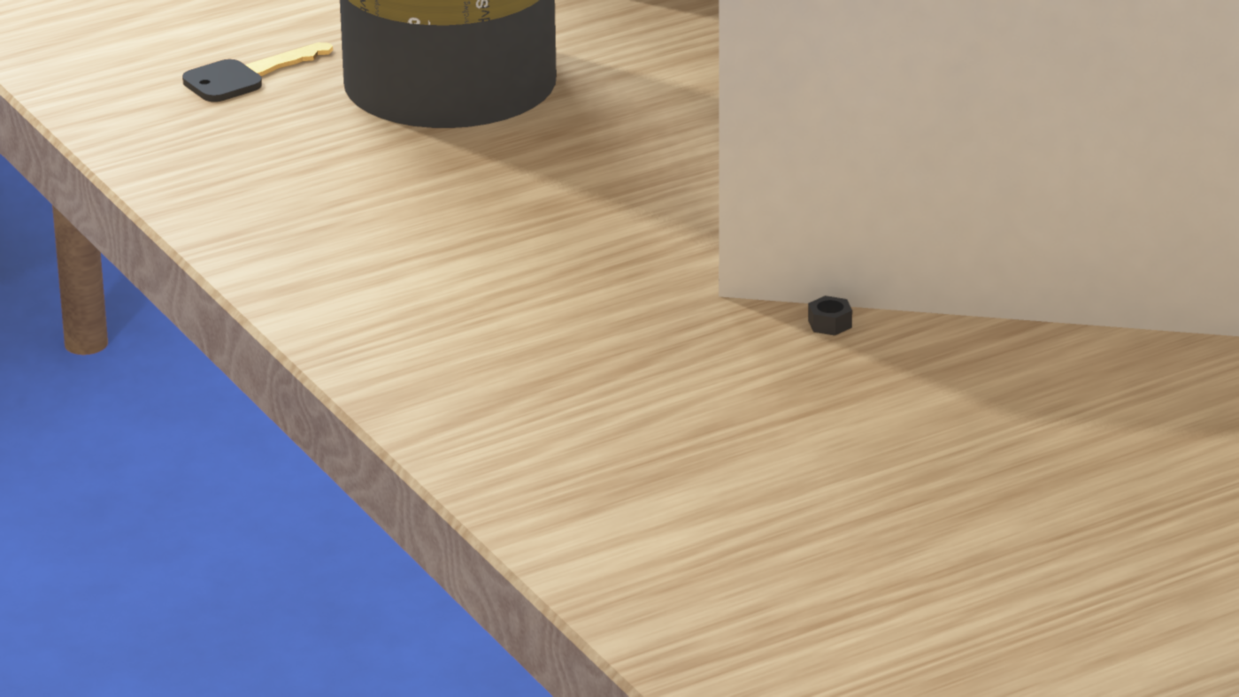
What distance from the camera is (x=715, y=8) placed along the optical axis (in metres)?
1.566

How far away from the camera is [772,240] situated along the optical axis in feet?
4.484

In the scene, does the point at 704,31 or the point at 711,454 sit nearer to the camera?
the point at 711,454

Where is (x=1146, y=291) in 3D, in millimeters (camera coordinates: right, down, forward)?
(167, -18, 1352)

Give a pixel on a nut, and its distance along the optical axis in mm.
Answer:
[829,315], 1355 mm

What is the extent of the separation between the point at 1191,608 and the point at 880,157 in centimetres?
20.1

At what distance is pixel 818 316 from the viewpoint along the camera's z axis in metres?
1.356

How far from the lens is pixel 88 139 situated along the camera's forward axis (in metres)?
1.481

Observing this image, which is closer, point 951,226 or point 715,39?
point 951,226

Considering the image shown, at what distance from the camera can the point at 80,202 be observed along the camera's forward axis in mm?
1473

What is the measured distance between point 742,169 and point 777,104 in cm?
2.6

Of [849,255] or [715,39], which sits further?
[715,39]

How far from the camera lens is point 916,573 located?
1.238 metres

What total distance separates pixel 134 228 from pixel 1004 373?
30.4 cm

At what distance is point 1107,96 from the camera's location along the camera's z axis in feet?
4.333

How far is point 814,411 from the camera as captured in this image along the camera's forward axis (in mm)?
1317

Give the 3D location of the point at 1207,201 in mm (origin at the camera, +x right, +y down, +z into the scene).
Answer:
(184, -46, 1333)

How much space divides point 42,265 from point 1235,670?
1.743 meters
